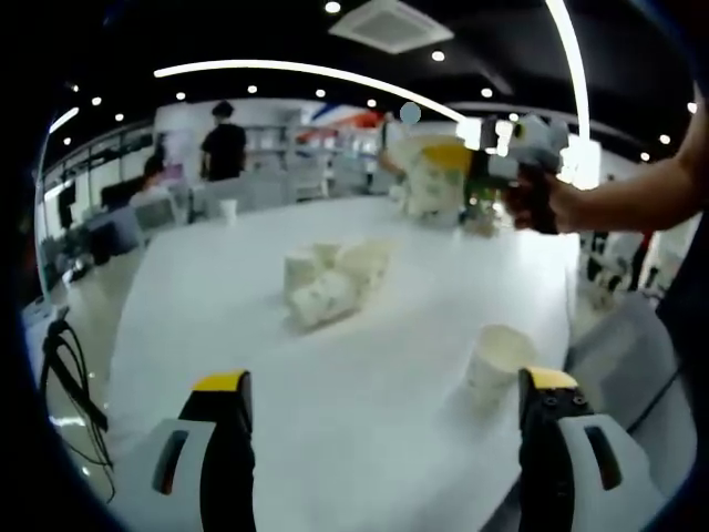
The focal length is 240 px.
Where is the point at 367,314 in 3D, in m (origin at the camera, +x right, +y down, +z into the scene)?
(-0.018, 0.067, 0.377)

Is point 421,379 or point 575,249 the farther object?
point 575,249

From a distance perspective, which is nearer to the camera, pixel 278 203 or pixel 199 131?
pixel 278 203

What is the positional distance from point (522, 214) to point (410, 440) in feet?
0.969

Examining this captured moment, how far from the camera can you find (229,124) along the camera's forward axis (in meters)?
1.624

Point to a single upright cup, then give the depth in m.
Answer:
[495,360], 0.191 m

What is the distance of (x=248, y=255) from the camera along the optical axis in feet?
1.765

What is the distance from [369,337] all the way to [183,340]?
0.294 meters

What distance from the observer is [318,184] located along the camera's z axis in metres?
2.885

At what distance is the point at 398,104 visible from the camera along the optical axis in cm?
521.7

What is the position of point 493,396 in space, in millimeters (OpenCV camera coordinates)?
(118, 127, 198)

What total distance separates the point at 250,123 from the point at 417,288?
201.59 inches

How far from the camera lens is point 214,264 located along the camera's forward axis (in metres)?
0.481

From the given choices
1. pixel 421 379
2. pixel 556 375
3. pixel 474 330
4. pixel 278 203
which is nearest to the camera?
pixel 556 375

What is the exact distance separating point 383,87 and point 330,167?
2.207 meters

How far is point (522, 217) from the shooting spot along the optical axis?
0.265 m

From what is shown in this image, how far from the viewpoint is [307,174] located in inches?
110.91

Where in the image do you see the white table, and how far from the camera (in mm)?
[332, 366], 274 mm

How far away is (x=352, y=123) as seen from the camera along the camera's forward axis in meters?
4.956
